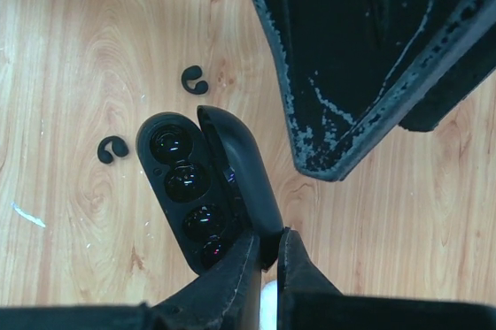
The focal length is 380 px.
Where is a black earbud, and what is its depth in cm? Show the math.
Pixel: (119, 147)
Edges: (97, 155), (125, 143)
Size in the image = √((125 − 97)² + (155 − 143)²) = 30 px
Physical size ≈ 2.6 cm
Depth = focal length × physical size ÷ size in the image = 380 × 2.6 ÷ 30 = 32.9 cm
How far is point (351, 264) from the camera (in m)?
0.428
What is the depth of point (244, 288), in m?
0.088
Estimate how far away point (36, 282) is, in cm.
33.6
